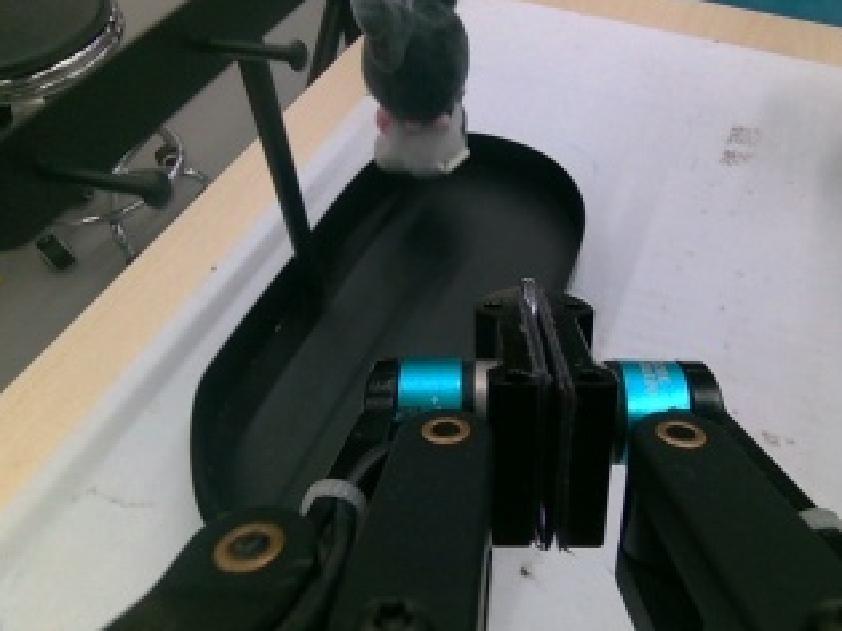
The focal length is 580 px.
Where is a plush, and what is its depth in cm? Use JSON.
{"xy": [415, 38], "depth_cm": 28.9}
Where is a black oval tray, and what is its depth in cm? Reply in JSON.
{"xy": [437, 241], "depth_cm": 37.8}
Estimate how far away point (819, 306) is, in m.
0.35
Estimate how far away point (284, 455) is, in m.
0.29
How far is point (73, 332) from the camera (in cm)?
36.2
